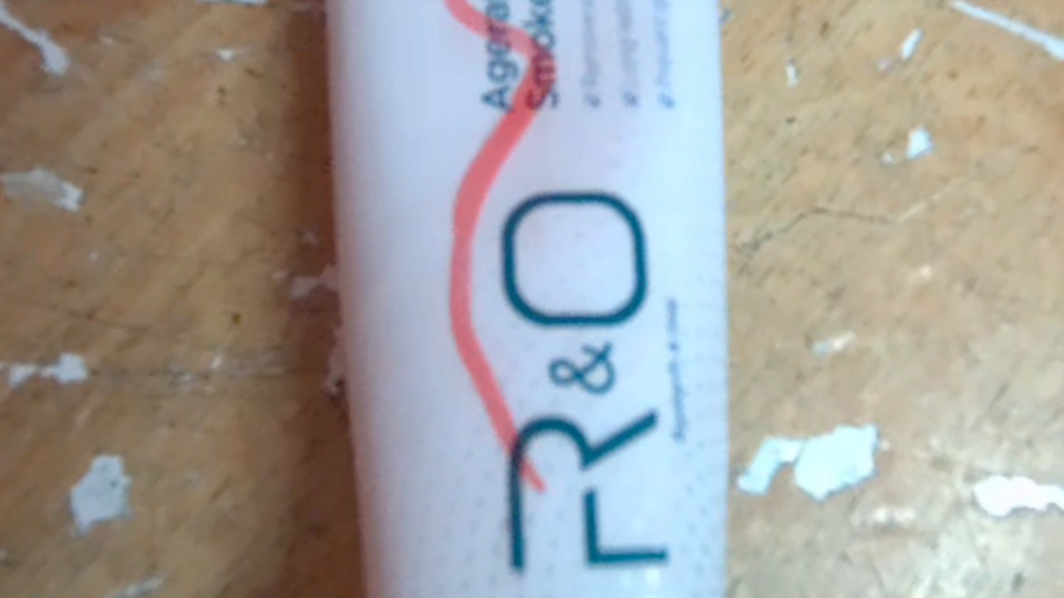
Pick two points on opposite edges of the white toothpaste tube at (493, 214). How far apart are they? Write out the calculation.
Physical size ≈ 3.4 cm
Edges: (342, 222), (722, 203)
Size in pixels = √((722 − 342)² + (222 − 203)²) = 380 px
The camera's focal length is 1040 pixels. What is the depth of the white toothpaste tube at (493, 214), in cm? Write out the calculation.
Depth = focal length × physical size ÷ size in pixels = 1040 × 3.4 ÷ 380 = 9.3 cm
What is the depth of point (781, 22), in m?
0.12
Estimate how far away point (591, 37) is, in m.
0.09
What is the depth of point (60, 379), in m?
0.10
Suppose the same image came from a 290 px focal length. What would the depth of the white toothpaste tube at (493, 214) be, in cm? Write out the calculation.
Depth = focal length × physical size ÷ size in pixels = 290 × 3.4 ÷ 380 = 2.6 cm
